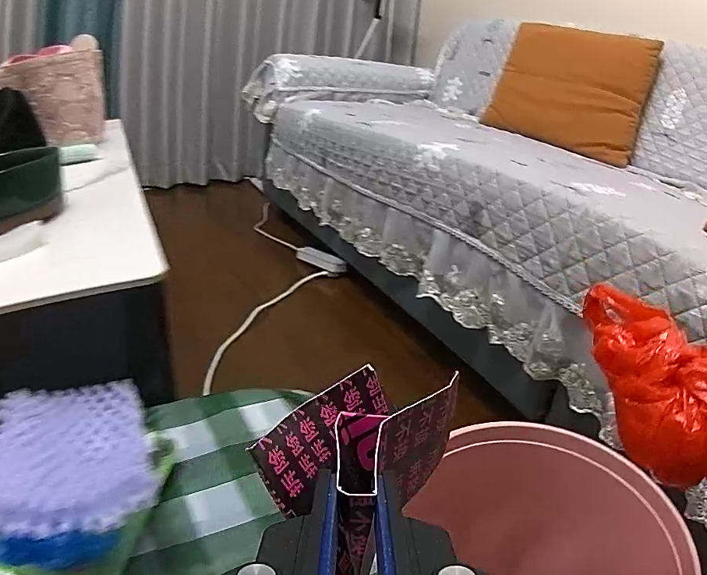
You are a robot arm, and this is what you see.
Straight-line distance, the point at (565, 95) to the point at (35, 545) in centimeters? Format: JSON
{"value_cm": 140.0}
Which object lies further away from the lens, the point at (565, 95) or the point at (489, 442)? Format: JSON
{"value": "point at (565, 95)"}
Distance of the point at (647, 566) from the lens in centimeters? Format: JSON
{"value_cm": 28.8}
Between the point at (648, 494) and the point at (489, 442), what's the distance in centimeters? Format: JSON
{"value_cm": 14.8}
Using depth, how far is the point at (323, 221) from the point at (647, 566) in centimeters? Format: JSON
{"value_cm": 109.9}
